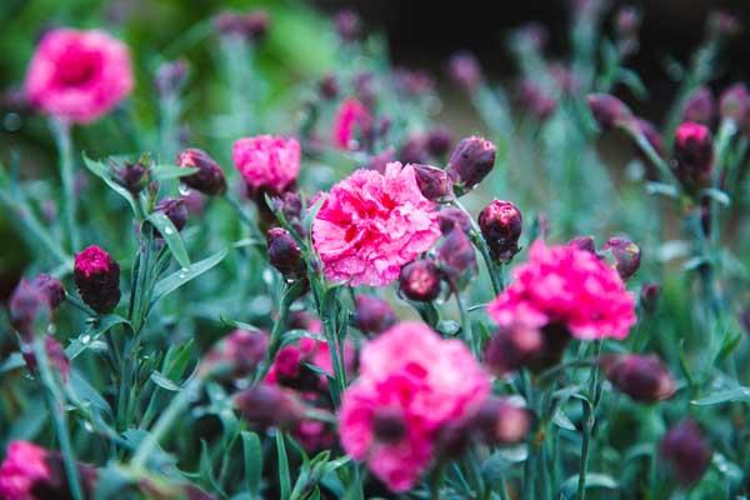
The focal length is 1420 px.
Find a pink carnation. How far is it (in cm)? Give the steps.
Position in the image: (410, 395)
Edges: (369, 466), (445, 340)
Apparent span = sqrt((445 - 369)^2 + (466 - 340)^2) = 147 px
Real span: about 4.1 cm
Distance = focal length * real span / apparent span = 1420 * 4.1 / 147 = 39.6 cm
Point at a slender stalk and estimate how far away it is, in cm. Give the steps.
Position in the image: (66, 180)
Edges: (60, 121), (74, 251)
Apparent span = sqrt((74 - 60)^2 + (251 - 121)^2) = 131 px
Real span: about 6.2 cm
Distance = focal length * real span / apparent span = 1420 * 6.2 / 131 = 67.2 cm
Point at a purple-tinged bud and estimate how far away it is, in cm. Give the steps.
Position in the image: (639, 376)
Edges: (601, 361), (674, 390)
Apparent span = sqrt((674 - 601)^2 + (390 - 361)^2) = 79 px
Real span: about 2.3 cm
Distance = focal length * real span / apparent span = 1420 * 2.3 / 79 = 41.3 cm
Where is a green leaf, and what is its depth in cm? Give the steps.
Position in the image: (186, 275)
Edges: (154, 294), (225, 253)
Apparent span = sqrt((225 - 154)^2 + (294 - 253)^2) = 82 px
Real span: about 2.9 cm
Distance = focal length * real span / apparent span = 1420 * 2.9 / 82 = 50.2 cm
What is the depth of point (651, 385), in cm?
41.8
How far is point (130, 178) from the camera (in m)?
0.485
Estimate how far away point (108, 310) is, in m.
0.493
